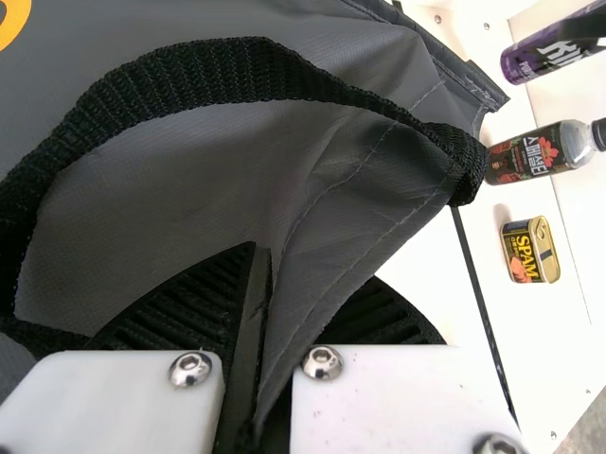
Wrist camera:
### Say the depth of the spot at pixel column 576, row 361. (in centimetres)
61.9

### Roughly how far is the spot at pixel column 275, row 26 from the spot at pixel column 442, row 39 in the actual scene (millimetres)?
400

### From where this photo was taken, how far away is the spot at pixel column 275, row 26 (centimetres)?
25.8

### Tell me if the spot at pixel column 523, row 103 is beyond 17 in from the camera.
yes

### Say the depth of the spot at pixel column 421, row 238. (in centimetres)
46.6

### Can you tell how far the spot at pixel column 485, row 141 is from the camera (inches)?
22.5

